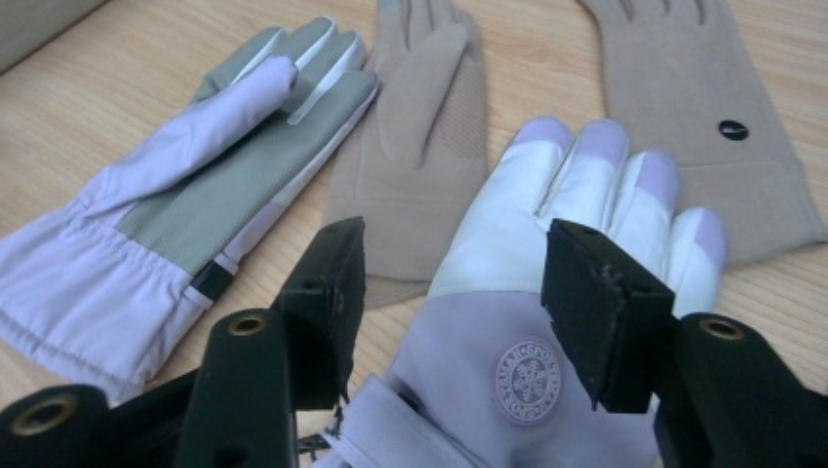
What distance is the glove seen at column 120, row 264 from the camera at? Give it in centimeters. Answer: ~20 centimeters
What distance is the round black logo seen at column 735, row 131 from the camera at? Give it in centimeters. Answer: ~24 centimeters
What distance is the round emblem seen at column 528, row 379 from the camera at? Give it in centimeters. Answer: ~14 centimeters
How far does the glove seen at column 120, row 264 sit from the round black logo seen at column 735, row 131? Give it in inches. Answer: ~13 inches
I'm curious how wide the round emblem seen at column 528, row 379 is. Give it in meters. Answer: ~0.02 meters
